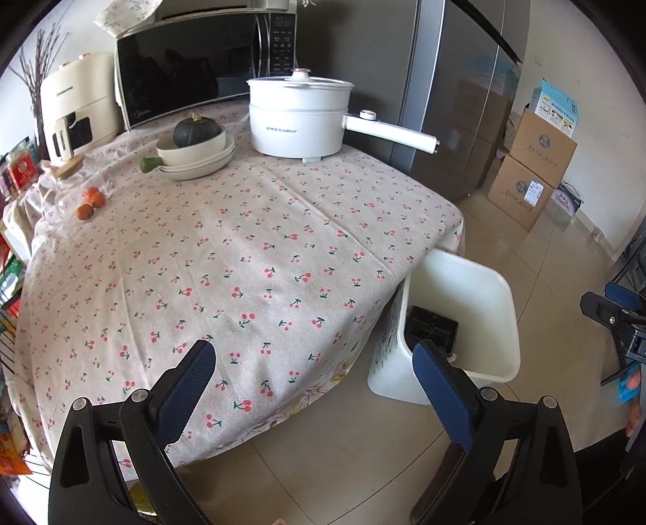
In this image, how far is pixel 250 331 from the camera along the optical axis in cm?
23.9

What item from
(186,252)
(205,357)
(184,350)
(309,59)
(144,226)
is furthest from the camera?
(309,59)

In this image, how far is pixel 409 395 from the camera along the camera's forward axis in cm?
41.7

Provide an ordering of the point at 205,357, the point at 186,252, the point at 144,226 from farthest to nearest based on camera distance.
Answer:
the point at 144,226 → the point at 186,252 → the point at 205,357

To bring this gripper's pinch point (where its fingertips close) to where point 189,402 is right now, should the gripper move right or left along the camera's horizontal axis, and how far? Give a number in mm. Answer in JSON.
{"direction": "left", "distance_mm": 49}

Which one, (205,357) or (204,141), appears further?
(204,141)

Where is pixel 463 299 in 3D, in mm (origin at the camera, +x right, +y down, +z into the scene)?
(308, 57, 451)

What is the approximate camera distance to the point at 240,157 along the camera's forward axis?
0.497 metres

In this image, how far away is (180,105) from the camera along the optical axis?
0.425m

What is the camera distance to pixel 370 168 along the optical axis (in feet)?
1.634

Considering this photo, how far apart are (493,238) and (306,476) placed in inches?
45.18

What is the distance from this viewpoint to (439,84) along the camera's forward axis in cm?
41.5

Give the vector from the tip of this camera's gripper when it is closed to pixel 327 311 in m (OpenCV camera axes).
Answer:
(0.012, 0.006, 0.121)

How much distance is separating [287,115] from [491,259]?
904mm

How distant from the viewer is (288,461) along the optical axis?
1.262ft

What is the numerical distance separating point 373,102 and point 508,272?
2.663ft

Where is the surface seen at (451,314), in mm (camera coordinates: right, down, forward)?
(302, 94, 489)

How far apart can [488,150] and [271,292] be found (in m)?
1.280

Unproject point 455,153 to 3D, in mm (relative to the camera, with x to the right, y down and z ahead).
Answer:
(489, -415, 693)

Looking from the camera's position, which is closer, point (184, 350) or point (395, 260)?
point (184, 350)

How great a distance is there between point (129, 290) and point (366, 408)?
0.490 metres

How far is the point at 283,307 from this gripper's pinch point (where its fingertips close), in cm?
12.7

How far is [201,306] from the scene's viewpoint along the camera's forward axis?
25.5cm

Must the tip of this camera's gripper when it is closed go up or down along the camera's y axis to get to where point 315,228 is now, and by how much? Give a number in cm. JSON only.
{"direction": "up", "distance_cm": 9.6}

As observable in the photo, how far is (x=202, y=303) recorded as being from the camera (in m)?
0.257

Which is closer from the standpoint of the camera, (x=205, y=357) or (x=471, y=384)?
(x=471, y=384)

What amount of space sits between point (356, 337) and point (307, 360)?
0.109m
